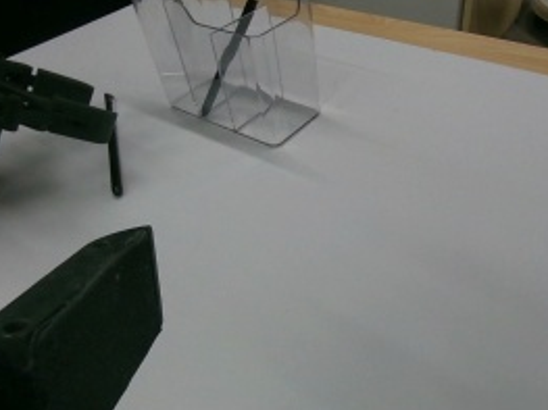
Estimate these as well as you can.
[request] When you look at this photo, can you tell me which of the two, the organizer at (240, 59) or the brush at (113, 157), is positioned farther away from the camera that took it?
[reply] The brush.
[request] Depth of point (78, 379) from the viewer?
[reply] 6.6 cm.
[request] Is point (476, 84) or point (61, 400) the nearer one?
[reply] Point (61, 400).
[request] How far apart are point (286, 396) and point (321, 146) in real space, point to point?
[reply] 18.8 cm.
